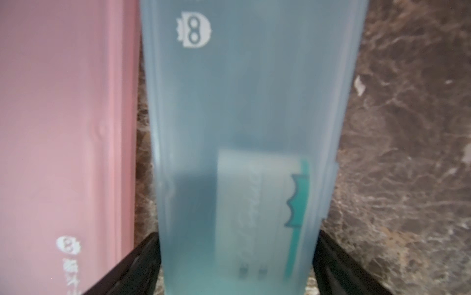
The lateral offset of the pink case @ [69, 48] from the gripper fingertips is 7.5 centimetres to the left.
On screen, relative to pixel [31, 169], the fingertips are lower.
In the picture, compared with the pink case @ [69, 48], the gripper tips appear lower.
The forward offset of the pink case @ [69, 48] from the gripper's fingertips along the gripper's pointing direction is 1.8 centimetres.
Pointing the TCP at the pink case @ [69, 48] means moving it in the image up.
